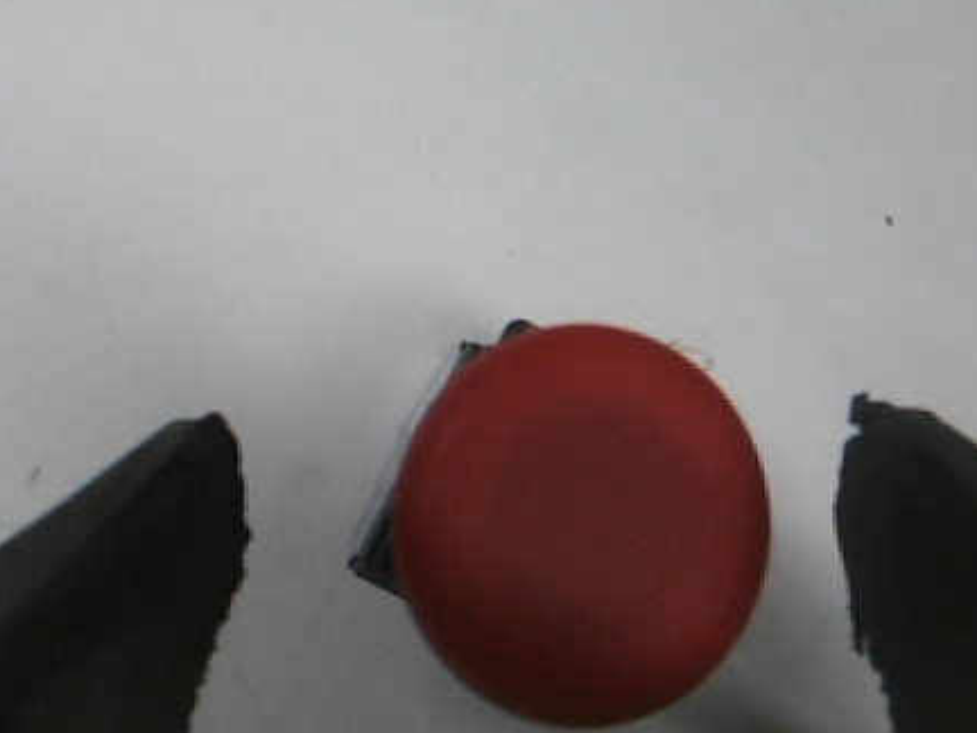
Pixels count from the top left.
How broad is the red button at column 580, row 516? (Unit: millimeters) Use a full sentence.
From the image, the width of the red button at column 580, row 516 is estimated at 38 millimeters.
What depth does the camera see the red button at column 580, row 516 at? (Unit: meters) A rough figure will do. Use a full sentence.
The red button at column 580, row 516 lies at roughly 0.11 meters from the camera.
